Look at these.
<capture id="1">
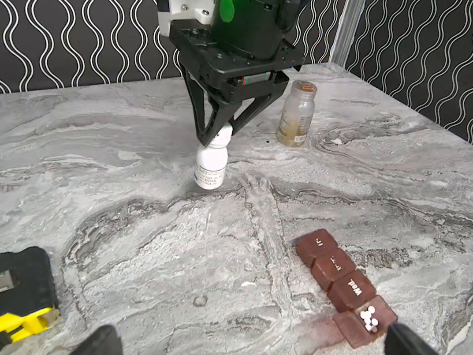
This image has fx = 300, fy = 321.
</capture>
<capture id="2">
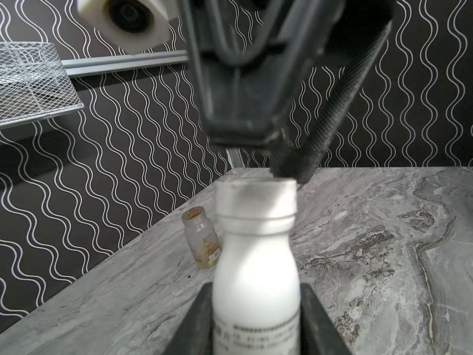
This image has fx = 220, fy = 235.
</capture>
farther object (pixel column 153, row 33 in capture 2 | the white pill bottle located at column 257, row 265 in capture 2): Pixel column 153, row 33 in capture 2.
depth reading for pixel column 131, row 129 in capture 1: 19.0 inches.
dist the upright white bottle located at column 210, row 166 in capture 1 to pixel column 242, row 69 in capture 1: 4.8 inches.
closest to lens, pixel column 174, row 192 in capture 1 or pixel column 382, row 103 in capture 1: Pixel column 174, row 192 in capture 1.
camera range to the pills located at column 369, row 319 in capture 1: 10.6 inches.
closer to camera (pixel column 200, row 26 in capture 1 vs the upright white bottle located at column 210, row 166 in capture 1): Pixel column 200, row 26 in capture 1.
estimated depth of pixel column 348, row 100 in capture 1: 26.7 inches.
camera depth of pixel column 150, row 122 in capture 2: 26.3 inches.
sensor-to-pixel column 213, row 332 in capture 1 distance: 10.6 inches.
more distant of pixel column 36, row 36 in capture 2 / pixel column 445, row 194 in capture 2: Pixel column 36, row 36 in capture 2.
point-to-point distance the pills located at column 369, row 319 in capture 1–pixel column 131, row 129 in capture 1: 16.2 inches.
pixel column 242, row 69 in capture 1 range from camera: 8.4 inches.
